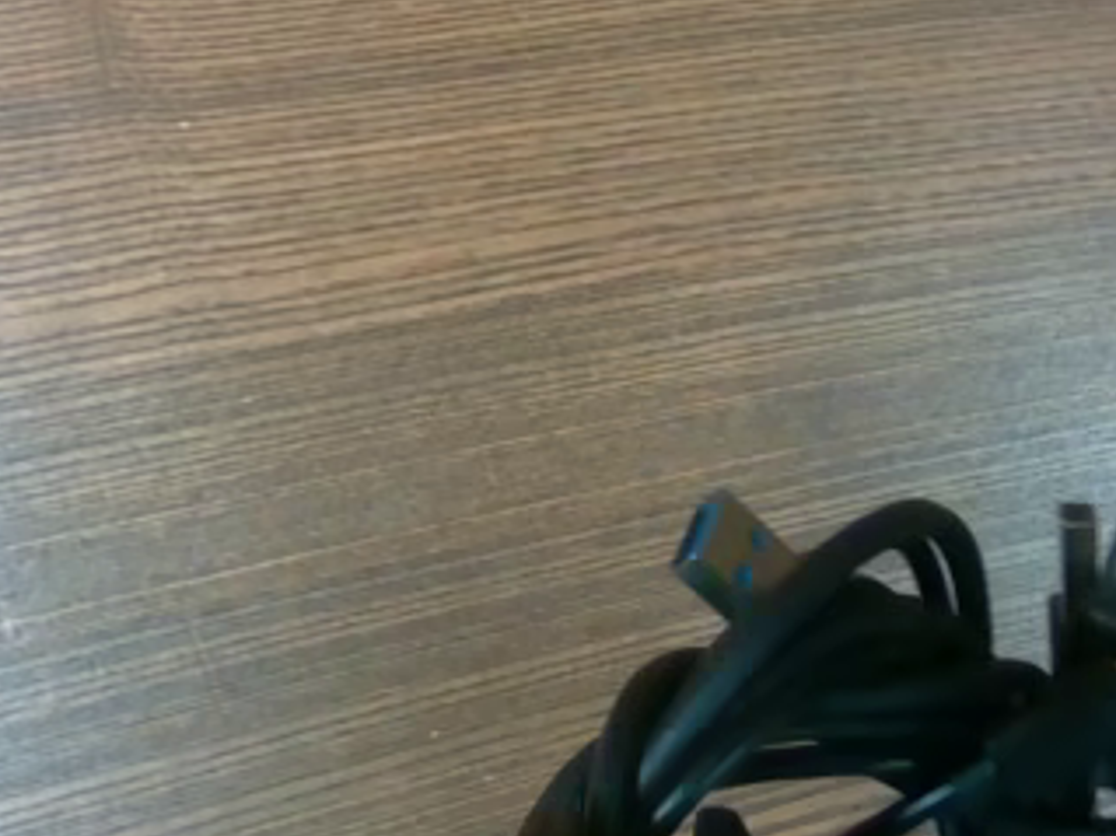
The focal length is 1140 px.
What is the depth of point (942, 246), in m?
0.281
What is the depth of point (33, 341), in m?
0.231
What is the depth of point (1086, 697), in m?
0.122
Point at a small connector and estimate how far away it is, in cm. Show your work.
Position in the image: (729, 561)
Edge pixels: (694, 589), (761, 522)
Span in pixels = √((761 - 694)² + (589 - 522)²) = 95 px
True span ≈ 1.0 cm
Depth = focal length · true span / span in pixels = 1140 · 1.0 / 95 = 12.0 cm
